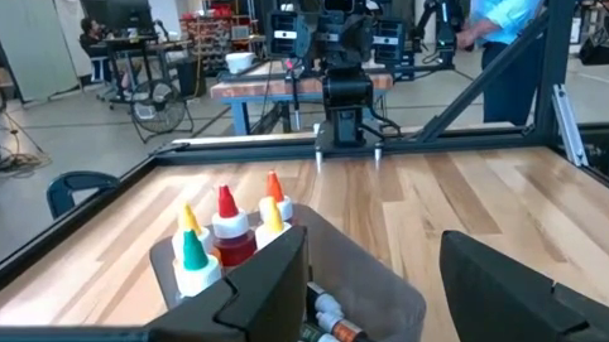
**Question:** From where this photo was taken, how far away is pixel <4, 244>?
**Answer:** 2.55 m

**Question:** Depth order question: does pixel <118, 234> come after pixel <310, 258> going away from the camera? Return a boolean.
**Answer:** True

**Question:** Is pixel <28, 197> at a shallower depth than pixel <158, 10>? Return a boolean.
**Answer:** True

